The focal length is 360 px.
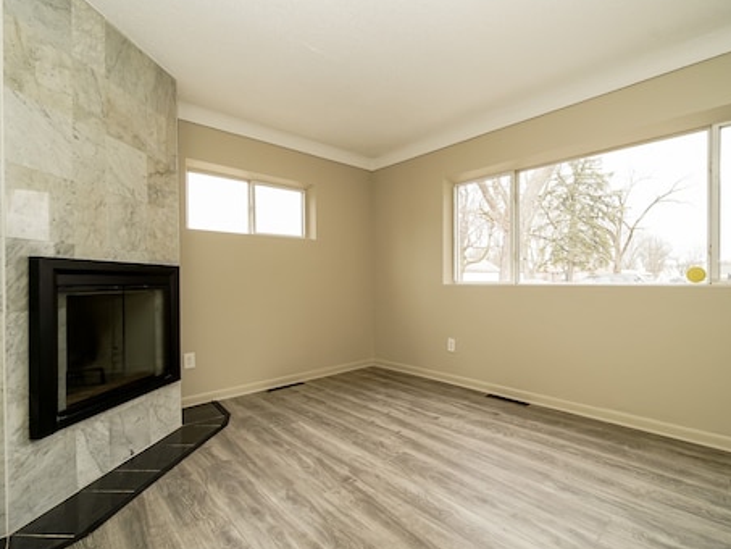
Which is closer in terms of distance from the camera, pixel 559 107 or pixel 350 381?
pixel 559 107

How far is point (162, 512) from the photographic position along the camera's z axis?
1718 millimetres

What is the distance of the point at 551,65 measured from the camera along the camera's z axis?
2.40m

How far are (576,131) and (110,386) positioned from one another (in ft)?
11.7

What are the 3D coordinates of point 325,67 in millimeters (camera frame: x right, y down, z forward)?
(-247, -1432, 2552)

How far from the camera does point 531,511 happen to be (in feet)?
5.03

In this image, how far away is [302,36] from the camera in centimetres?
224

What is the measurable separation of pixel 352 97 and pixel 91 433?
9.16 feet

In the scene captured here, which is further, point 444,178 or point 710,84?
point 444,178

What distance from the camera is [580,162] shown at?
9.13 ft

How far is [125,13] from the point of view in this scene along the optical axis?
2167 millimetres

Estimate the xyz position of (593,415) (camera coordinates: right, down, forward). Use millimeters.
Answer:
(1750, 1075, 2517)

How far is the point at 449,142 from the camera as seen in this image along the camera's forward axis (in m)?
3.57

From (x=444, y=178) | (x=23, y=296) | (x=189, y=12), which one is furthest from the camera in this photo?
(x=444, y=178)

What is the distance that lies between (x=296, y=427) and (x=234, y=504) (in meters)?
0.90

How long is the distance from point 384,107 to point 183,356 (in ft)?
8.87

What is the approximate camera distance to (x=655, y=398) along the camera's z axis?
7.27 feet

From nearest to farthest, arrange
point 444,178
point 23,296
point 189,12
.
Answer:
point 23,296
point 189,12
point 444,178

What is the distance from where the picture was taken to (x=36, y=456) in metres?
1.74

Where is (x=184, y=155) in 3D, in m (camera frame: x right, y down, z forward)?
(-1.47, -0.99, 3.22)

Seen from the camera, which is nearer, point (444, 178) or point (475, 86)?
point (475, 86)

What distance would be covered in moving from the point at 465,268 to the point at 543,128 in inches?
58.1

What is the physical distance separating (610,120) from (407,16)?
63.8 inches
